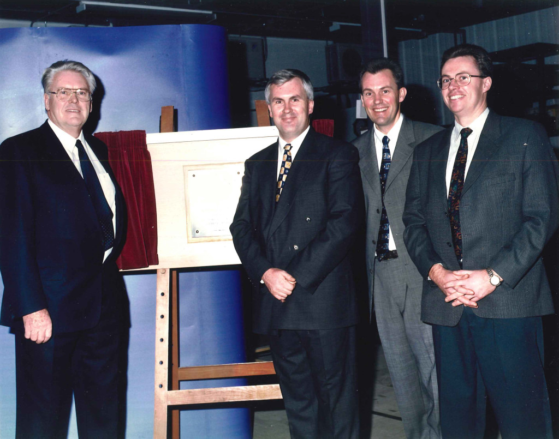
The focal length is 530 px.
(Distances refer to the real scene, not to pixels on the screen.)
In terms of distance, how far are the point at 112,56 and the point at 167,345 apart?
149cm

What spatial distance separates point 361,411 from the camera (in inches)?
130

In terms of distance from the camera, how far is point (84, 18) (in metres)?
7.42

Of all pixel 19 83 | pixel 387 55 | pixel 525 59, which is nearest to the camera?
pixel 19 83

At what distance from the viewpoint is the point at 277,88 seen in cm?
219

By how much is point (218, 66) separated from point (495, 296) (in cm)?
181

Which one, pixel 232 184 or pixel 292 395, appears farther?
pixel 232 184

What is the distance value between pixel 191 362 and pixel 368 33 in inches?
103

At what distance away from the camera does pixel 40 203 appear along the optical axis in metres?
2.02

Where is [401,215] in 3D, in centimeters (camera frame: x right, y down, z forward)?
(51, -2, 222)

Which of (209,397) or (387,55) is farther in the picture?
(387,55)

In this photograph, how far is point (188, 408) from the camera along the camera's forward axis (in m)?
2.77

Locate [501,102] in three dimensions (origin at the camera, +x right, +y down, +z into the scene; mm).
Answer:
(2422, -1275, 5777)

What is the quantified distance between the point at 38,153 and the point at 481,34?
5364 millimetres

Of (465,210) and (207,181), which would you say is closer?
(465,210)

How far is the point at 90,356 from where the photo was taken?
212 centimetres

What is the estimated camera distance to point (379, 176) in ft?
7.61

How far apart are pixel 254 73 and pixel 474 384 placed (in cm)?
768

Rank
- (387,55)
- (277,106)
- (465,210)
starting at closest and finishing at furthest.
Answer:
(465,210)
(277,106)
(387,55)

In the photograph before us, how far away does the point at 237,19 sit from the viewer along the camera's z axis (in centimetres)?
808

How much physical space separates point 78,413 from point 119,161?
3.67ft

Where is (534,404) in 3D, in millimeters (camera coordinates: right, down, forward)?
(855, 622, 1773)

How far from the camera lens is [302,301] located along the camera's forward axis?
2051 mm
